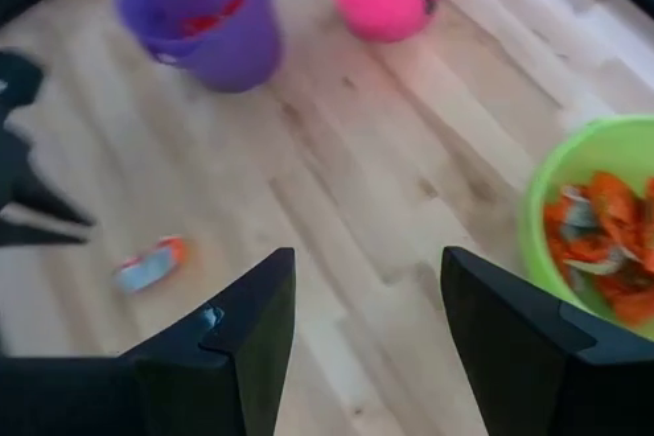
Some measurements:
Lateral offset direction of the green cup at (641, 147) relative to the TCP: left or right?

Right, I think.

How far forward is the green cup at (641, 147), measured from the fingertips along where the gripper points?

Approx. 19.5 centimetres.

